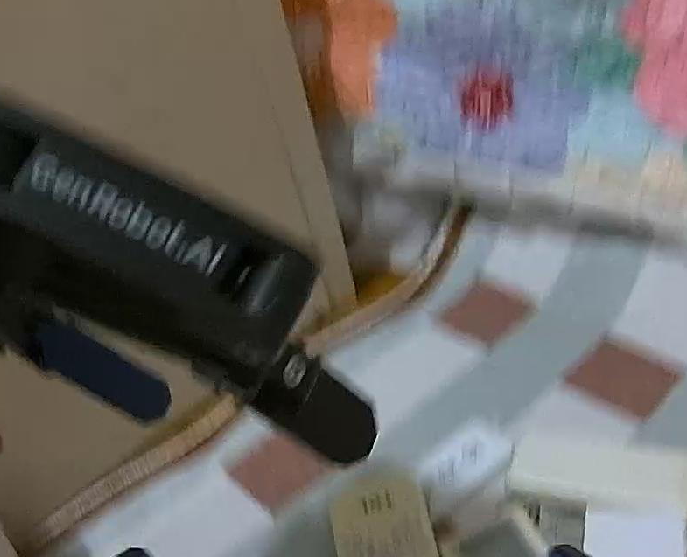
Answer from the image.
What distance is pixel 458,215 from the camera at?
around 0.574 meters
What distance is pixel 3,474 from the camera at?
around 0.406 meters
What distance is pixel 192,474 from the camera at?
around 0.427 meters
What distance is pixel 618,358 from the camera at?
around 0.435 meters
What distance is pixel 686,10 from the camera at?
around 0.396 meters
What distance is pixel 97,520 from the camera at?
around 0.404 meters
